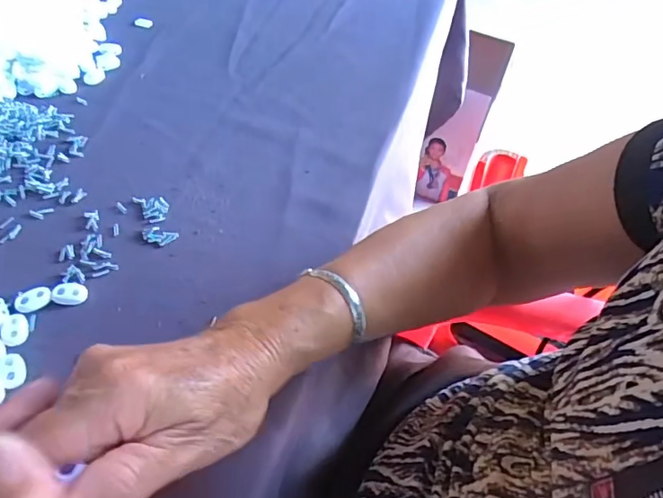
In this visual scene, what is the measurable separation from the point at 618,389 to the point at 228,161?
1.144ft

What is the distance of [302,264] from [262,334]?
12.5cm

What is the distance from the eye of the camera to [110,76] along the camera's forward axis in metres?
0.525

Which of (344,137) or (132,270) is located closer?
(132,270)

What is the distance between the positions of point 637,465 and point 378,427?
257mm

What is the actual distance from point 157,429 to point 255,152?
310 mm

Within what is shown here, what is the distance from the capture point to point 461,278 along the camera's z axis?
0.338 meters

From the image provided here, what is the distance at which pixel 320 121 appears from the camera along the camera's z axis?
0.499 meters

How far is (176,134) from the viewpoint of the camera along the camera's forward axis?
18.79 inches

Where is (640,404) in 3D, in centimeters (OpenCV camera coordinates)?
(12.2, 6.1, 20.2)

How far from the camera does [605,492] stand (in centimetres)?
19.7

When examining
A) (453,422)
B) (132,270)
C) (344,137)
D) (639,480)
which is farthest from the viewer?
(344,137)

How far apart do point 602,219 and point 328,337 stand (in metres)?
0.174

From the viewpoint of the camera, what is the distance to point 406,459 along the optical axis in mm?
311

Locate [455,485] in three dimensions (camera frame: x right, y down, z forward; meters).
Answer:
(0.064, 0.123, 0.266)

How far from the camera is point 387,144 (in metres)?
0.494

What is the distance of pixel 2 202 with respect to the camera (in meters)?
0.403

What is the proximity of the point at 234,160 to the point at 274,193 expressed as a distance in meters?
0.057

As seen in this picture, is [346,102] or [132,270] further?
[346,102]

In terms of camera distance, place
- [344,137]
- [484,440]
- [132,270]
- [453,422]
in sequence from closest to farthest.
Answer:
[484,440], [453,422], [132,270], [344,137]

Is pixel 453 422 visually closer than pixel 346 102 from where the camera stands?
Yes

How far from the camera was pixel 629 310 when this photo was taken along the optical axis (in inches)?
9.55

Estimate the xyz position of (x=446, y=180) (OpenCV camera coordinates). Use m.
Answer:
(0.262, -0.156, 1.168)
